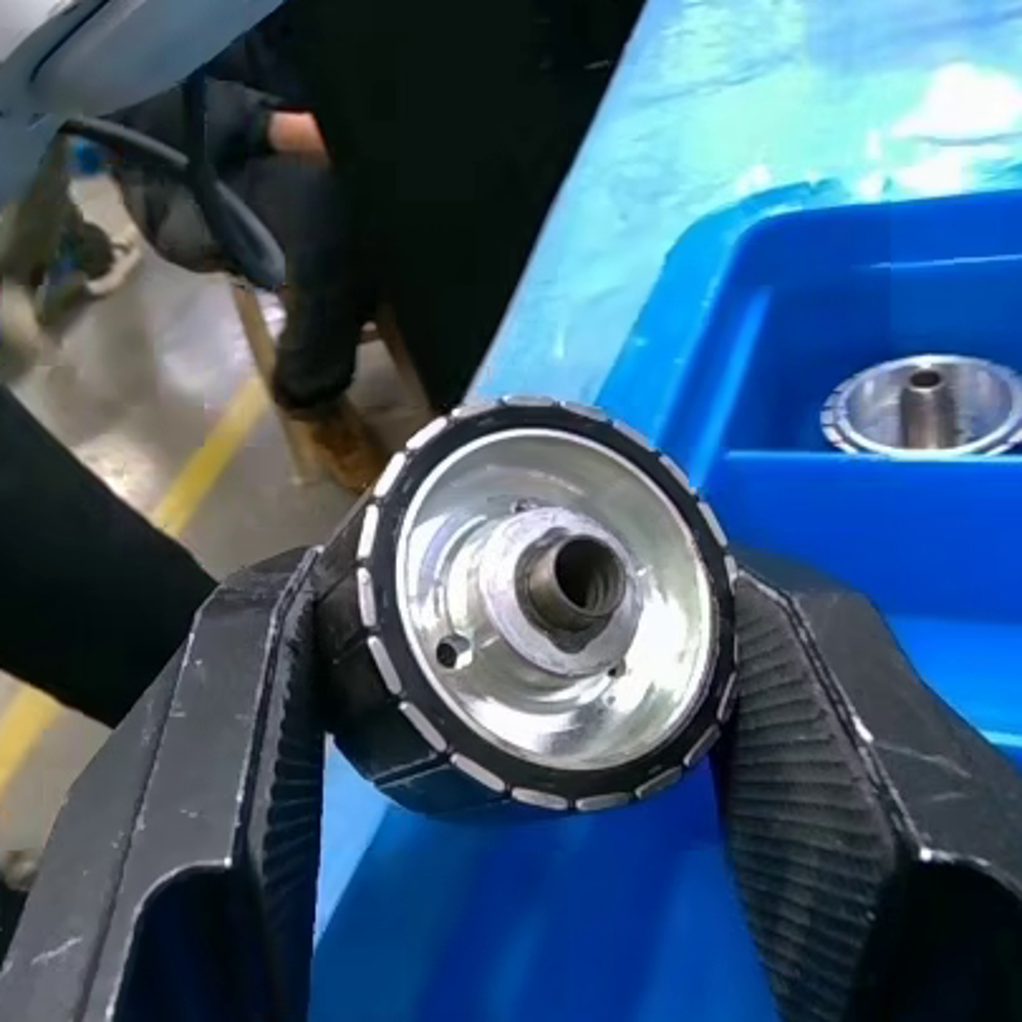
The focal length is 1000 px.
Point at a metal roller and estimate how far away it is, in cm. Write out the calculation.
Position in the image: (526, 624)
Endpoints: (319, 606), (733, 606)
Size in pixels = 733 - 319 = 414 px
Actual size ≈ 3.6 cm
Depth = focal length · actual size / size in pixels = 1000 · 3.6 / 414 = 8.7 cm
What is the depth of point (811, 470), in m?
0.147
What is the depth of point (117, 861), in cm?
6.1
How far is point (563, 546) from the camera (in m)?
0.082
